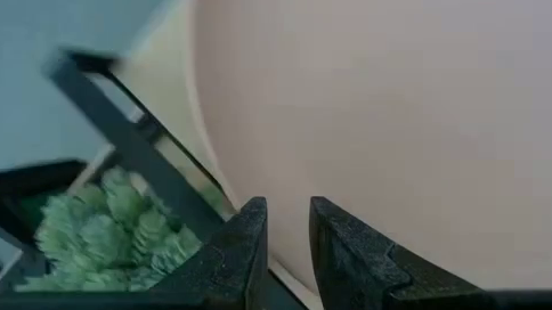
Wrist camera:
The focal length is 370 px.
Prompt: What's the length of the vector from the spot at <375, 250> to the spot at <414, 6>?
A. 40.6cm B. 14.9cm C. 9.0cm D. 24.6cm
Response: C. 9.0cm

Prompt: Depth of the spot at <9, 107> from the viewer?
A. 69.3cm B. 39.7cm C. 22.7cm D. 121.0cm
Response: D. 121.0cm

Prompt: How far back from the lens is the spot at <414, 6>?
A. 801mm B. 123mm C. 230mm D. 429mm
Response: B. 123mm

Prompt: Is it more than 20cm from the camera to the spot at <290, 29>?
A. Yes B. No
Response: B. No

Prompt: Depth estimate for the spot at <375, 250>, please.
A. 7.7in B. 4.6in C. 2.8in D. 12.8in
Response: C. 2.8in

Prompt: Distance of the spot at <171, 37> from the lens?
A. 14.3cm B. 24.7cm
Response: A. 14.3cm

